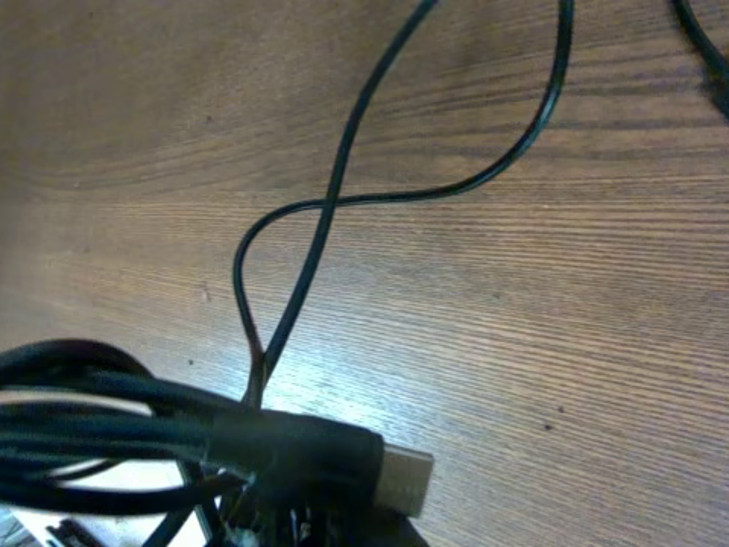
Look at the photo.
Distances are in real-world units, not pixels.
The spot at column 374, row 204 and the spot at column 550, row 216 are 7.9 centimetres apart.
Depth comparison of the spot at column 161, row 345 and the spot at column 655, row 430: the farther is the spot at column 161, row 345.
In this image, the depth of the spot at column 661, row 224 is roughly 16.7 centimetres.
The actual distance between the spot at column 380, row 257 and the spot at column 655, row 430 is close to 12.5 centimetres.
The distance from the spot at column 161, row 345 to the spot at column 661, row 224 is 31.0 centimetres.
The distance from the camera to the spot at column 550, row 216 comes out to 18.7 centimetres.
